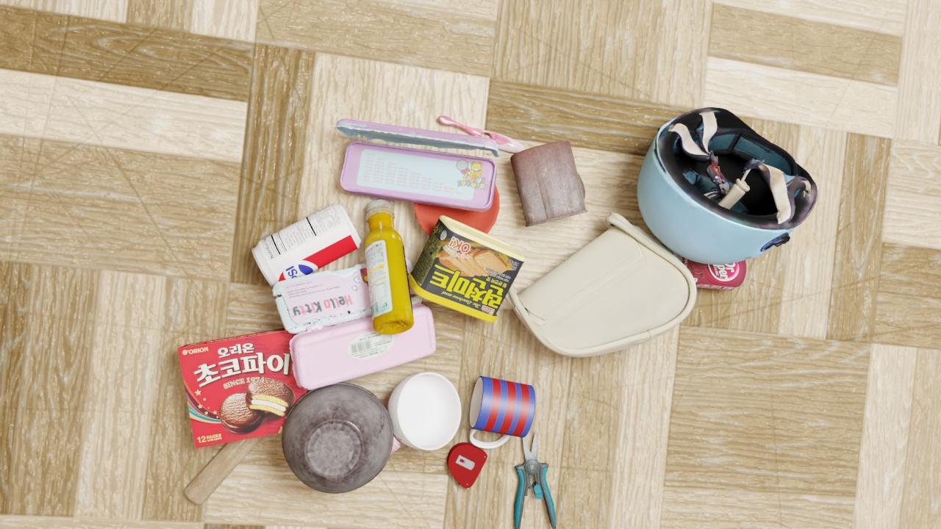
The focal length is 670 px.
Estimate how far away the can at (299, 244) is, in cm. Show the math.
Opposite edges: (259, 270), (352, 223)
Physical span ≈ 14.1 cm
Span in the image = √((352 - 259)² + (270 - 223)²) = 104 px
Depth = focal length × physical span / span in the image = 670 × 14.1 / 104 = 90.8 cm
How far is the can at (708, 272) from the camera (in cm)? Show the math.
Opposite edges: (681, 261), (746, 264)
Physical span ≈ 9.8 cm
Span in the image = √((746 - 681)² + (264 - 261)²) = 65 px
Depth = focal length × physical span / span in the image = 670 × 9.8 / 65 = 101.0 cm
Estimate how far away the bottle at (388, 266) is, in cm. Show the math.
Opposite edges: (378, 199), (394, 334)
Physical span ≈ 18.1 cm
Span in the image = √((394 - 378)² + (334 - 199)²) = 136 px
Depth = focal length × physical span / span in the image = 670 × 18.1 / 136 = 89.2 cm
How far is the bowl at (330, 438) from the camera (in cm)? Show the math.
Opposite edges: (281, 438), (393, 438)
Physical span ≈ 14.2 cm
Span in the image = 393 - 281 = 112 px
Depth = focal length × physical span / span in the image = 670 × 14.2 / 112 = 84.9 cm
